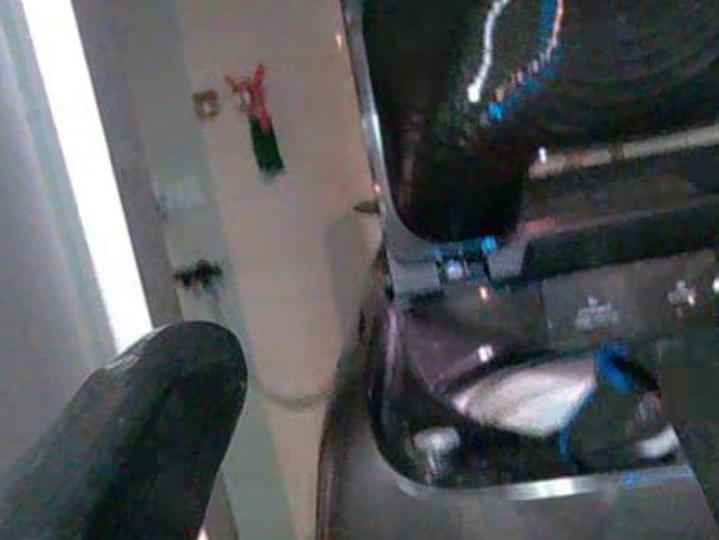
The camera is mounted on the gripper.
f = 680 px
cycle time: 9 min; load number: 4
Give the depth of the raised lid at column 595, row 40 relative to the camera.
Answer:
578 mm
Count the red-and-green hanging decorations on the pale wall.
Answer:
Just one
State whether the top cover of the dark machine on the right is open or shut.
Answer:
Open
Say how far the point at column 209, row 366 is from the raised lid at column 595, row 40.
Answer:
582 mm
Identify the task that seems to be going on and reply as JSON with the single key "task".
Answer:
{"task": "loading or unloading laundry at a washing machine"}
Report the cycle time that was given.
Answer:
The cycle time given is 9 min.
